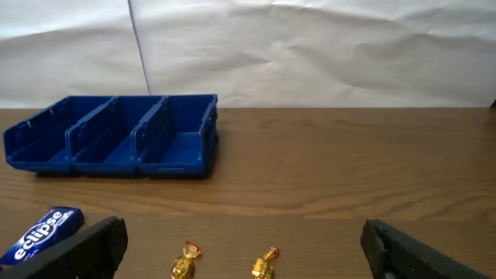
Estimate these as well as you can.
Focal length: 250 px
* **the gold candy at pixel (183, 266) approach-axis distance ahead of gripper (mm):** 89
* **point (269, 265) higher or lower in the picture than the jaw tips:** lower
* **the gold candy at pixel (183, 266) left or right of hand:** left
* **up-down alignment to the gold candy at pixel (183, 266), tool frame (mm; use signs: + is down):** 157
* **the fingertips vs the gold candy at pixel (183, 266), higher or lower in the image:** higher
